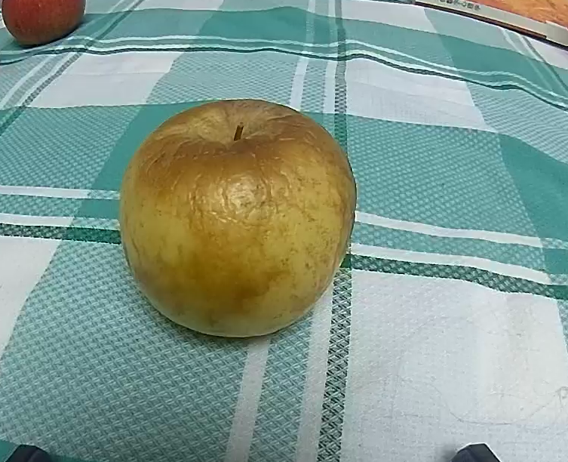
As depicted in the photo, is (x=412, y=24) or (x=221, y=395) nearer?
(x=221, y=395)

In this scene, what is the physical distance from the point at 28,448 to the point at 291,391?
0.070 metres

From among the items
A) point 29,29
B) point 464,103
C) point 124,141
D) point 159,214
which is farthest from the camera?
point 29,29

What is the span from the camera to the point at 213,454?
4.08 inches

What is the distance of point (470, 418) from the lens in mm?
113

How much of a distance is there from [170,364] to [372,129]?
147 mm

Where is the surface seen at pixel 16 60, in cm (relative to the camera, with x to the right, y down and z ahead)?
(-19.7, -14.0, 29.7)

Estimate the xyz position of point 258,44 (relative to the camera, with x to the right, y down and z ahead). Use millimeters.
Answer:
(-15, -124, 291)

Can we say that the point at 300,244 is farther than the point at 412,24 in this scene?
No

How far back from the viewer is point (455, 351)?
129 millimetres

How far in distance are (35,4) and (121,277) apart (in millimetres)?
273

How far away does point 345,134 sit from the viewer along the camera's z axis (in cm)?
21.1

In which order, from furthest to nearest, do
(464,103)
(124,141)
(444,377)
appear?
1. (464,103)
2. (124,141)
3. (444,377)

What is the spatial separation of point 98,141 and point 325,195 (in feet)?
0.452

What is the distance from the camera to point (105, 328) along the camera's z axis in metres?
0.129

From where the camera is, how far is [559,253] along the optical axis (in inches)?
6.43

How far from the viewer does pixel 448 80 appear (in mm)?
271

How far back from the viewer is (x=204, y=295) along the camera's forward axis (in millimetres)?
104

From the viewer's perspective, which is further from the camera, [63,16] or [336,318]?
[63,16]

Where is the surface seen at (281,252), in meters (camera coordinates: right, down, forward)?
(0.000, 0.005, 0.103)

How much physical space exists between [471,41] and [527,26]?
0.373 ft

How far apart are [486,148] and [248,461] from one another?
0.184 meters

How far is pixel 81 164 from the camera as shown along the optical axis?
0.189 metres
